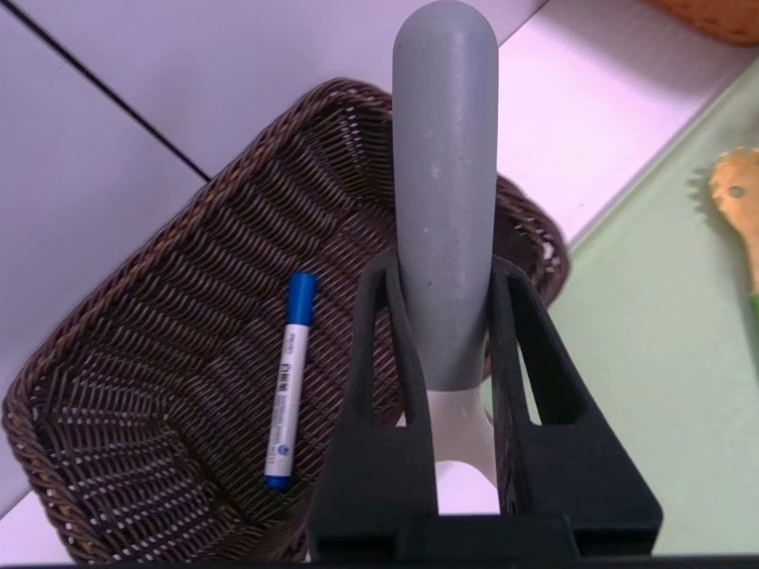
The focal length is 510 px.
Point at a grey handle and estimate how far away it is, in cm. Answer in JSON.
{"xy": [444, 44], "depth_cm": 13.1}
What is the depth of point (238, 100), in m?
0.291
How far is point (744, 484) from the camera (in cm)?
29.6
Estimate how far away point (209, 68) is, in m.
0.263
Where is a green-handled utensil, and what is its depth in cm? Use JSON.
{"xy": [743, 180], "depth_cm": 34.1}
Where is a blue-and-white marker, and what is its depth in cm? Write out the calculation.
Position in the image: (303, 281)
Endpoints: (276, 491), (303, 273)
Size in the image = sqrt((303 - 276)^2 + (491 - 273)^2) = 220 px
Physical size: about 14.9 cm
Depth = focal length * physical size / size in the image = 510 * 14.9 / 220 = 34.5 cm
